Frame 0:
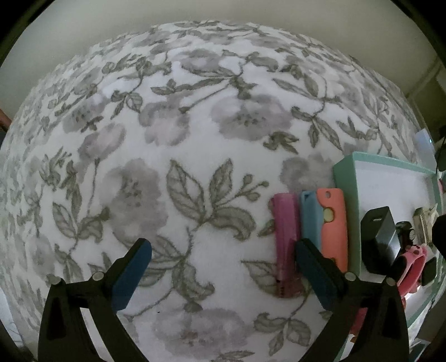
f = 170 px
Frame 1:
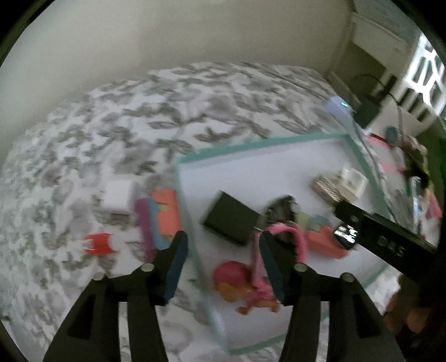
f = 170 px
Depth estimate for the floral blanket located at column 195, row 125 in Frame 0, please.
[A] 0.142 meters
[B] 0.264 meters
A
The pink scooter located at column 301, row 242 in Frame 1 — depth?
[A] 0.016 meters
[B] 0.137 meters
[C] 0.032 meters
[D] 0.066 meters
B
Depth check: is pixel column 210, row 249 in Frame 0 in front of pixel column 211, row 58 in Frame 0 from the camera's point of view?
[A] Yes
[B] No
A
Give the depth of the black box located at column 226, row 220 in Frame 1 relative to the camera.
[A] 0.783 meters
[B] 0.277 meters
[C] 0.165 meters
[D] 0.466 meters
C
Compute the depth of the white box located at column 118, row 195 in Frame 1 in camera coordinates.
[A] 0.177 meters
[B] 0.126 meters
A
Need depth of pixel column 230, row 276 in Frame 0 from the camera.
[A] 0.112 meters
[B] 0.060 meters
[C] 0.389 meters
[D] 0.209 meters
A
